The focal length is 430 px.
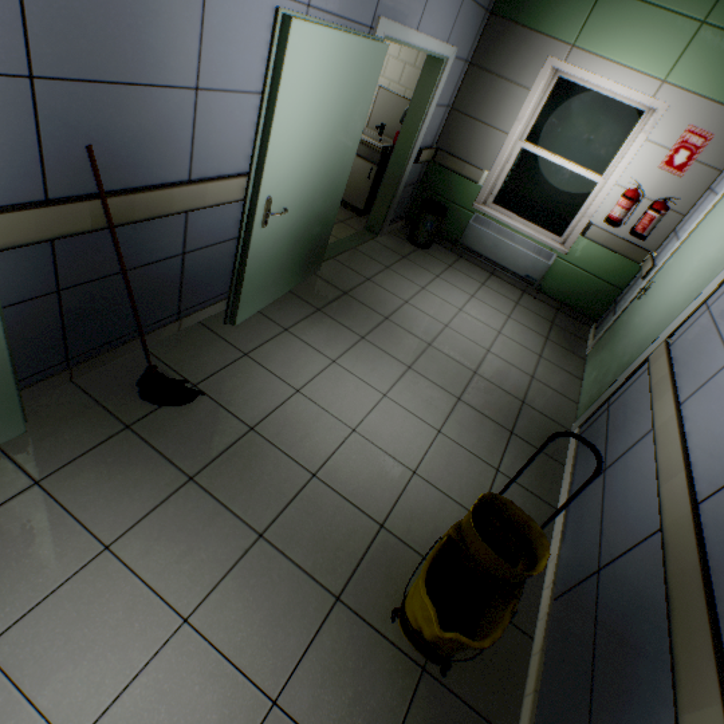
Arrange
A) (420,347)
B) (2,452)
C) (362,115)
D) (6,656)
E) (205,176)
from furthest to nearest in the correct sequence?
1. (420,347)
2. (362,115)
3. (205,176)
4. (2,452)
5. (6,656)

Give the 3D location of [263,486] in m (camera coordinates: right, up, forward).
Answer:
(-0.57, -0.71, 2.47)

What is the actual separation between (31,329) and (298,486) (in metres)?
1.64

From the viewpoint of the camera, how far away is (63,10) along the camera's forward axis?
5.07 feet

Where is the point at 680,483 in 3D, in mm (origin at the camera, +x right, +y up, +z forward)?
(1389, -530, 1916)

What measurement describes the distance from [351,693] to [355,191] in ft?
18.1

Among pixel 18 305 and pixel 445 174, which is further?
pixel 445 174

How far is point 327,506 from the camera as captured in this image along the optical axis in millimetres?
2511

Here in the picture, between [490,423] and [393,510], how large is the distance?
1.34 metres

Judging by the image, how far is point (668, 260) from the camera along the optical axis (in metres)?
4.33

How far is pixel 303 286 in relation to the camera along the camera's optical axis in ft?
13.8

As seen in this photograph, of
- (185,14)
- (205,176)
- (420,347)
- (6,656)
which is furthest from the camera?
(420,347)

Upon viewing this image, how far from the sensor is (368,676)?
1949 millimetres

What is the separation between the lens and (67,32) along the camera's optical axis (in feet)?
5.23

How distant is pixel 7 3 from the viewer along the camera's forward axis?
1.41 m

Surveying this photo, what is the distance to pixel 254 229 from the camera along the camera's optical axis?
2875mm

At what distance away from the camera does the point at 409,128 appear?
16.2 ft

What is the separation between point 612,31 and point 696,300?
3.29 meters

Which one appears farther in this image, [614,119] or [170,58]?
[614,119]

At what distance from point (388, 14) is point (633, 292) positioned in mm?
3791

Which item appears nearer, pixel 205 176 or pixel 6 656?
pixel 6 656

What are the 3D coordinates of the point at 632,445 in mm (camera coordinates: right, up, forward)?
(1656, -514, 2683)

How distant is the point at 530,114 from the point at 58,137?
513 centimetres
